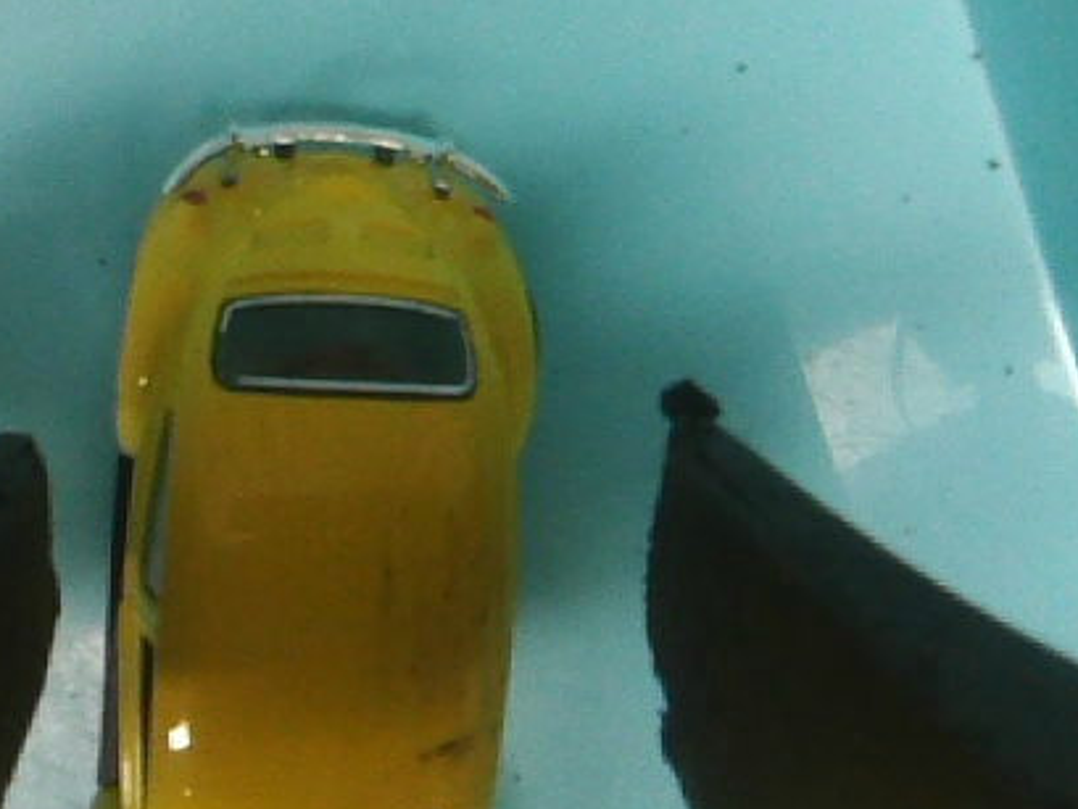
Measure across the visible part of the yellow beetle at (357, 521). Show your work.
Physical span ≈ 4.0 cm
Endpoints: (119, 507), (519, 532)
Span in the image = √((519 − 119)² + (532 − 507)²) = 401 px
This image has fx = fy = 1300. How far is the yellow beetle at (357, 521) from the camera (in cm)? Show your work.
Depth = focal length × physical span ÷ span in the image = 1300 × 4.0 ÷ 401 = 13.0 cm
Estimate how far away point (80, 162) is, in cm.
15.4
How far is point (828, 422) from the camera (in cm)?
16.3
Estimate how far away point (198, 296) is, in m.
0.130
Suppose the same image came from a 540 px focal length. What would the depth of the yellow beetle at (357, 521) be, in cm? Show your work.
Depth = focal length × physical span ÷ span in the image = 540 × 4.0 ÷ 401 = 5.4 cm
